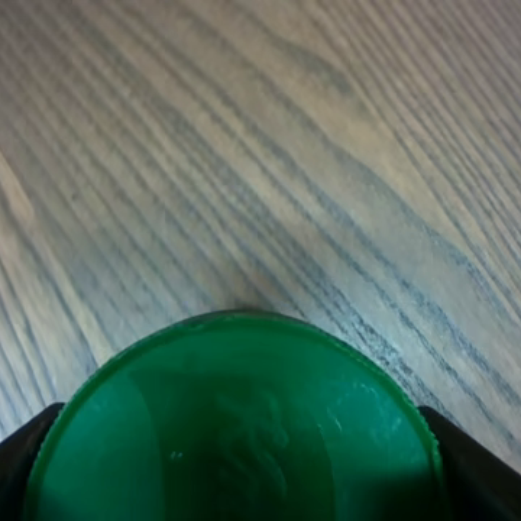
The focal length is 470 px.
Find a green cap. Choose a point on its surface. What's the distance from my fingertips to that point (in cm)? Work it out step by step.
Where the fingertips would meet: at (252, 431), depth ≈ 9.5 cm
Green cap: at (239, 420), depth ≈ 7.2 cm
Ahead = object depth − fingertip depth = 7.2 − 9.5 = -2.3 cm
Right of the fingertips ≈ -0.2 cm
Down from the fingertips ≈ -1.0 cm
Distance = √(ahead² + right² + down²) = √((-2.3)² + (-0.2)² + (-1.0)²) = 2.5 cm
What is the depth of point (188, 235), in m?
0.160
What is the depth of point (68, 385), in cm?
15.2
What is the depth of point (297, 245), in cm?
16.0
